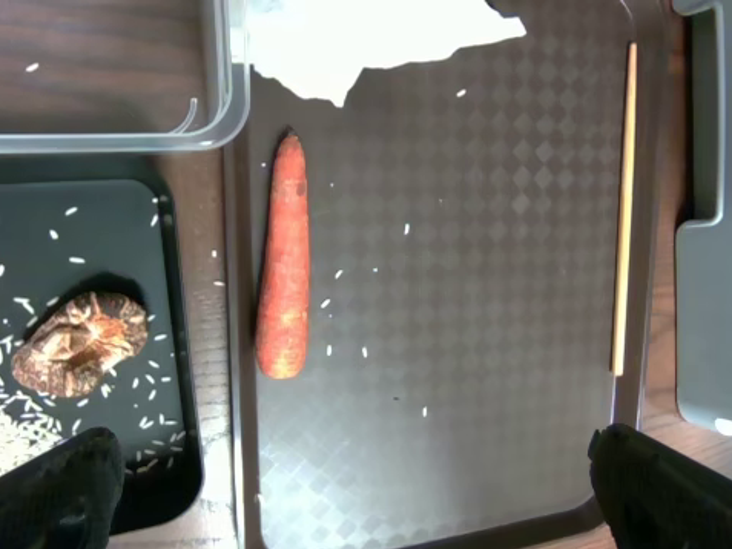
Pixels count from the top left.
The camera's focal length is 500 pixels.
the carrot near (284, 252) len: 13.8 centimeters
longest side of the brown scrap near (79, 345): 6.5 centimeters
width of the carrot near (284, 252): 2.6 centimeters
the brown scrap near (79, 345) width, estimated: 4.0 centimeters
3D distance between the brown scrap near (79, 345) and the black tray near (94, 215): 6.8 centimeters
